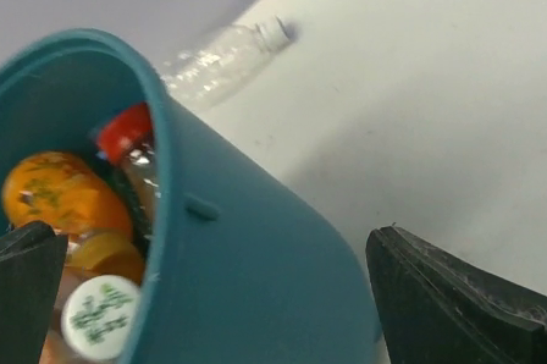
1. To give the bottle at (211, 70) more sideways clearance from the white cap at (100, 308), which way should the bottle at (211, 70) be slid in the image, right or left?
right
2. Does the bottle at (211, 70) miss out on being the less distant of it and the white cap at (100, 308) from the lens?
yes
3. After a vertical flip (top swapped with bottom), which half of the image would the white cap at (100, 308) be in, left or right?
left
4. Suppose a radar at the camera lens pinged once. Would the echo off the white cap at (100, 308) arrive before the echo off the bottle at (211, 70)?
yes
